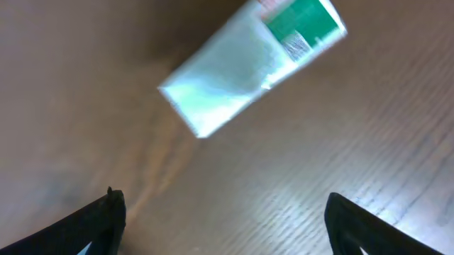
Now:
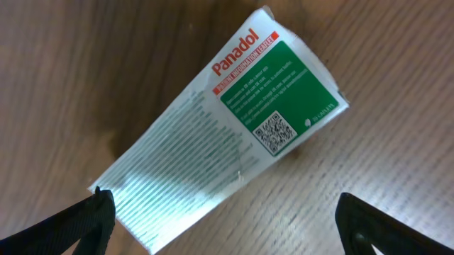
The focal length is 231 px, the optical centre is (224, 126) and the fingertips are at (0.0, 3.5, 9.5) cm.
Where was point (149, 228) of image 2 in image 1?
[198, 114]
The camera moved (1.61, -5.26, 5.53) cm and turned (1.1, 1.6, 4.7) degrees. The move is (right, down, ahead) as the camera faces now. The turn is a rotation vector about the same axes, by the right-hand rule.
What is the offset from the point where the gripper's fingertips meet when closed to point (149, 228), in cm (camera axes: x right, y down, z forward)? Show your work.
Match in image 1: (198, 114)
Lens distortion: small
With the camera's turn undone = (198, 114) rotated by (-1.1, -1.6, -4.7) degrees = (191, 121)
Parallax in y = 121 - 228 = -107 px
Pixels from centre = 121 - 126 = -5 px
Depth = (focal length * move down - pixels from centre * move ahead) / parallax = (231 * (-5.26) - (-5) * 5.53) / (-107) = (-1215.06 - (-27.65)) / (-107) = -1187.41 / (-107) = 11.1 cm
Right of the camera = (x - centre x) * depth / focal length = (149 - 224) * 11.1 / 231 = -3.6 cm
Down from the camera = (y - centre y) * depth / focal length = (228 - 126) * 11.1 / 231 = 4.9 cm
From the fingertips = (right, down, depth) - fingertips = (-3.6, 4.9, 11.1) - (0.0, 3.5, 9.5) = (-3.6, 1.4, 1.6) cm
If I closed now, would that point be between the fingertips? no
